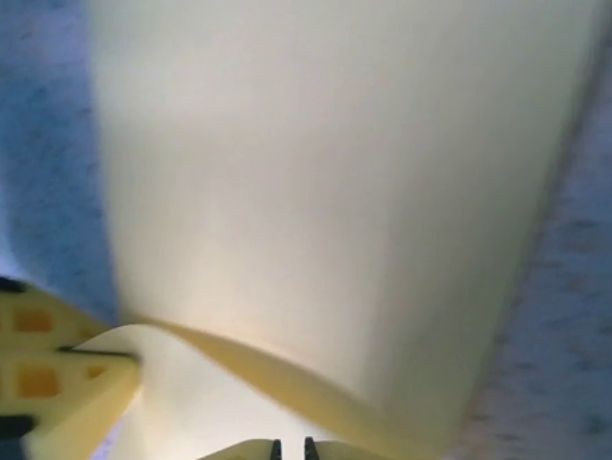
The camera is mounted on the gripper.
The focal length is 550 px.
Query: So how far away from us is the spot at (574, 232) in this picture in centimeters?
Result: 7.4 cm.
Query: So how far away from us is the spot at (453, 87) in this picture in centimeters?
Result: 8.0 cm.
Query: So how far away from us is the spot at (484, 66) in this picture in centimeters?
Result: 7.7 cm.
